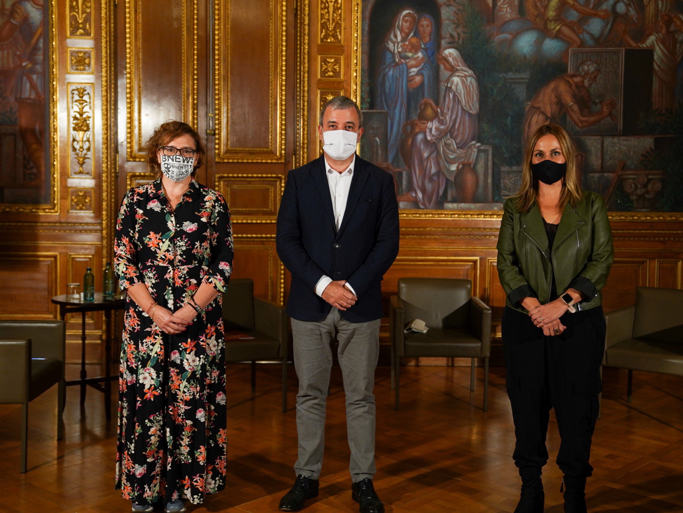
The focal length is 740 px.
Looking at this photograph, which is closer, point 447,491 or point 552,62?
point 447,491

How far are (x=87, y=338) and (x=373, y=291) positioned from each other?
409 centimetres

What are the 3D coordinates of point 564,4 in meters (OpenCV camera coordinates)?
(1.91, -2.15, 6.29)

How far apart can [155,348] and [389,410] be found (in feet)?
7.67

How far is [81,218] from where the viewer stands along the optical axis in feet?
21.0

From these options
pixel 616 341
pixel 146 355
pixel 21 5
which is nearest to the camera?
pixel 146 355

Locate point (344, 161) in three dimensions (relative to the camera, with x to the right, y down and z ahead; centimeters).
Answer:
(2, -41, 323)

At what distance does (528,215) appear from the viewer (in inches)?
124

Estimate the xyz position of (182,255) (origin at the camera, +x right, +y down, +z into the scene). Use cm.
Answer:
(-66, 0, 309)

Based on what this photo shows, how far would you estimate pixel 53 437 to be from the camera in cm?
439

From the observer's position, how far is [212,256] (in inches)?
127

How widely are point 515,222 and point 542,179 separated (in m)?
0.21

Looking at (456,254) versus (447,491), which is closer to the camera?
(447,491)

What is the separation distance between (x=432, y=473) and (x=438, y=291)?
6.58ft

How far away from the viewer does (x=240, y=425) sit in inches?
184

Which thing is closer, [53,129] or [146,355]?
[146,355]

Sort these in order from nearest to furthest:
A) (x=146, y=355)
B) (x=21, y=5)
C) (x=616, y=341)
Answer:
(x=146, y=355), (x=616, y=341), (x=21, y=5)

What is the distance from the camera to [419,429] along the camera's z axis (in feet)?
15.1

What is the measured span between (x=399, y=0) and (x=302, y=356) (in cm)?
409

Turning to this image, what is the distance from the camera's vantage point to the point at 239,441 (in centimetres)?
432

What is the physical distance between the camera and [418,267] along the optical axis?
649 cm

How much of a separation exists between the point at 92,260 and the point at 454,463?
12.7 feet

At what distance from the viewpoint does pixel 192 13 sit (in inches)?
247
